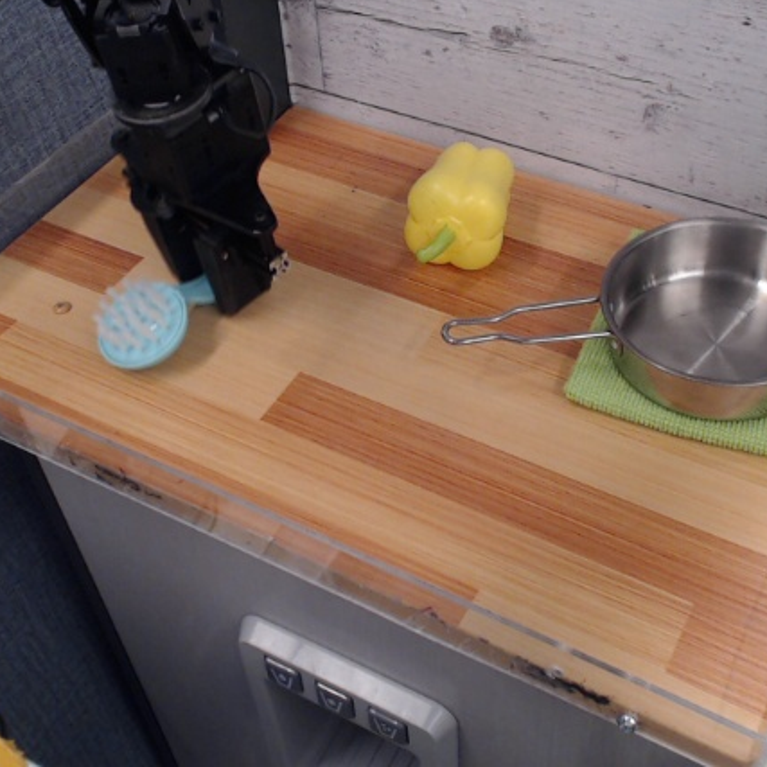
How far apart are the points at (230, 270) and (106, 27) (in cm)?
11.3
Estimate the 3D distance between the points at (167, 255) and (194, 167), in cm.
6.8
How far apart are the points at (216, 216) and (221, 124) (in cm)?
3.8
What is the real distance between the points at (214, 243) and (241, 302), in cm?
4.6
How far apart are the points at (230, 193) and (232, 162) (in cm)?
1.5
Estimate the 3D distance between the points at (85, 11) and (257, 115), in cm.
8.0
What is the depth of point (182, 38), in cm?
41.9
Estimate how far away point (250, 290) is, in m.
0.501
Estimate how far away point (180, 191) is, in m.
0.454
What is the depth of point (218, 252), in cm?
46.1
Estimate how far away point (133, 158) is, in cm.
48.0
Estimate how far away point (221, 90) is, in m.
0.441
